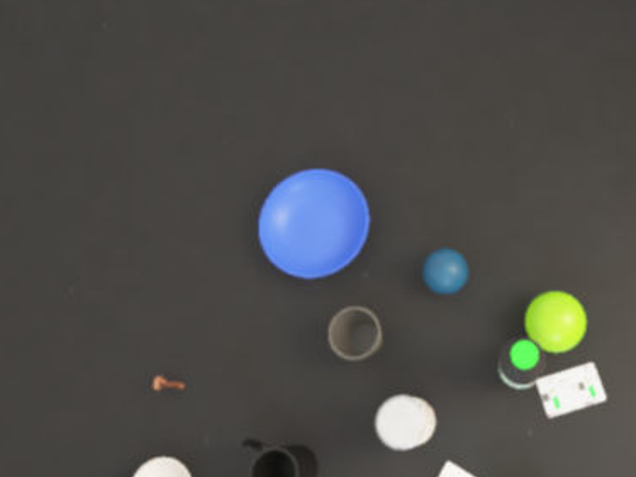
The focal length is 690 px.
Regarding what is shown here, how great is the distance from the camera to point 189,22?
1.273m

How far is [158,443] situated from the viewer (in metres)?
1.096

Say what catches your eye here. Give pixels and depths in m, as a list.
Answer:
- card [570, 389]: 0.957 m
- bowl [314, 223]: 1.115 m
- ball [445, 270]: 0.980 m

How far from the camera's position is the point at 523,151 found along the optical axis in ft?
3.479

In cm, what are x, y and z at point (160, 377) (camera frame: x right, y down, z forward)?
(-22.8, 20.7, 110.5)

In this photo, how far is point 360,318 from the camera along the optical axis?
40.50 inches

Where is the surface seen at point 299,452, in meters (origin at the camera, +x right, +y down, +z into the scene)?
(-0.020, 0.291, 0.977)

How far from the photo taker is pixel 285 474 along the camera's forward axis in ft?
3.384

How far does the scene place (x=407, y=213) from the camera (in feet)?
3.558

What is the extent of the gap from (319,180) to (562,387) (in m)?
0.485

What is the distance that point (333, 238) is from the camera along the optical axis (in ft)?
3.613

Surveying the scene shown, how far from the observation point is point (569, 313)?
2.992 ft
